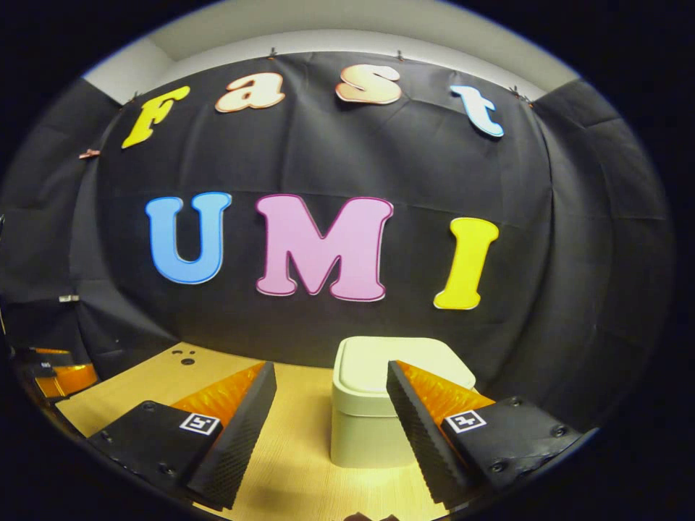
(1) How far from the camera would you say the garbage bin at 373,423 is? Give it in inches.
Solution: Maybe 8.9 in.
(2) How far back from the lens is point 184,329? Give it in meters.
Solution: It's roughly 0.667 m from the lens.
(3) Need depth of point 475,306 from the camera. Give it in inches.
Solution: Somewhere near 24.1 in.
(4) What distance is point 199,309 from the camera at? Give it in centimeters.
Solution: It's roughly 63.5 cm from the lens.
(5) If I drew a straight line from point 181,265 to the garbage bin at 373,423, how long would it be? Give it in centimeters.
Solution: It comes to 68.5 cm.
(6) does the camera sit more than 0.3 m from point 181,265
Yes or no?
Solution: yes
